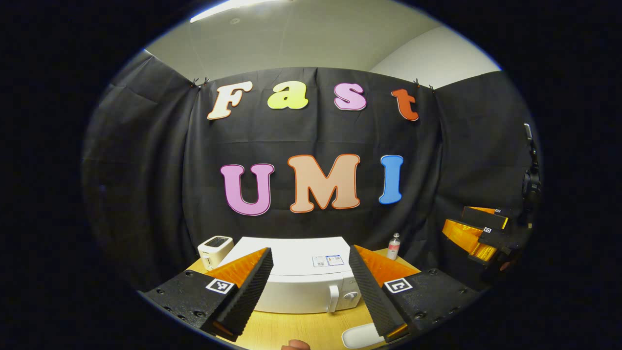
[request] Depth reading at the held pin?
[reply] Can't see any held pin.
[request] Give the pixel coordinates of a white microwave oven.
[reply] (302,280)
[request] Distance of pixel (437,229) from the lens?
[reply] 625mm.
